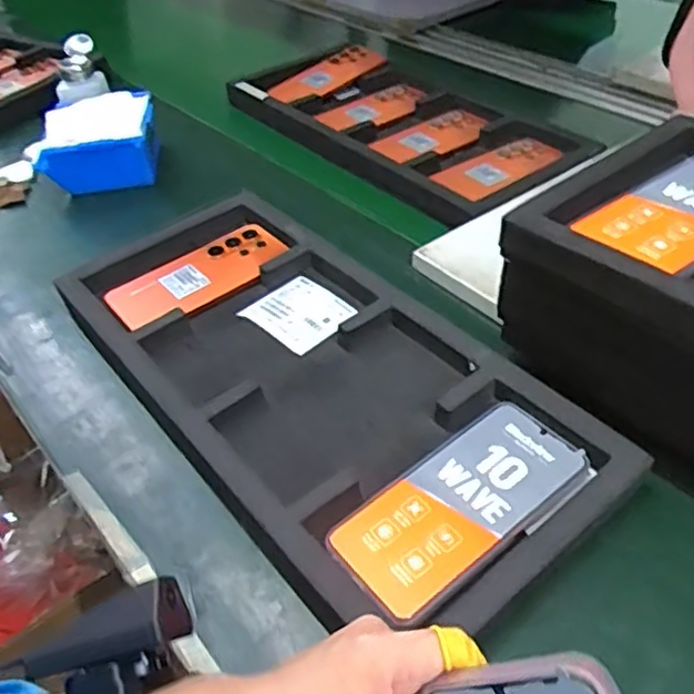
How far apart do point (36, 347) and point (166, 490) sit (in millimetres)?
217

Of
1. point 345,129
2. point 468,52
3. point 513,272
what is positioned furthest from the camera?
point 468,52

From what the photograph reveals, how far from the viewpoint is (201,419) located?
1.623ft

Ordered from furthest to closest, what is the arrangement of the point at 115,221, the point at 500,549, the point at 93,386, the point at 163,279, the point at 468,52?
the point at 468,52
the point at 115,221
the point at 163,279
the point at 93,386
the point at 500,549

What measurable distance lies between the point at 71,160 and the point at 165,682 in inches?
24.96

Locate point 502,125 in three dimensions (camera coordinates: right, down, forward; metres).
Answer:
(0.194, -0.275, 0.846)

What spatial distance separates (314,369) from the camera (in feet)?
1.834

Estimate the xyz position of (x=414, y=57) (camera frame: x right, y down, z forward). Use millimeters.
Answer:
(112, -486, 1138)

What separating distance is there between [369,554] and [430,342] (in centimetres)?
20.2

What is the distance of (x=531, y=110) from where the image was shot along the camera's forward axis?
1.071 meters

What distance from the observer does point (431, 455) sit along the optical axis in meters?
0.470

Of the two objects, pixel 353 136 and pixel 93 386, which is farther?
pixel 353 136

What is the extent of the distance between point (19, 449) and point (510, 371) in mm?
699

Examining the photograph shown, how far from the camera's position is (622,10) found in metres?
1.346

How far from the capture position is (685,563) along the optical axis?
0.413 metres

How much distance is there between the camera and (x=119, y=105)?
83.1 cm

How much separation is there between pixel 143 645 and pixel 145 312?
355 millimetres

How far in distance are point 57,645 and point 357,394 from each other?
0.932ft

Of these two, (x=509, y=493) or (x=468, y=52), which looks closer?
(x=509, y=493)

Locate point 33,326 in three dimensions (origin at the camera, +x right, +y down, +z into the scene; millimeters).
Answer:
(-289, -19, 626)

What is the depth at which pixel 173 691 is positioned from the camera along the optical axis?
0.304 metres

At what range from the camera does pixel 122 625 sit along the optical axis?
30.0 centimetres

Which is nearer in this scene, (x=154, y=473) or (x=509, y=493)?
(x=509, y=493)
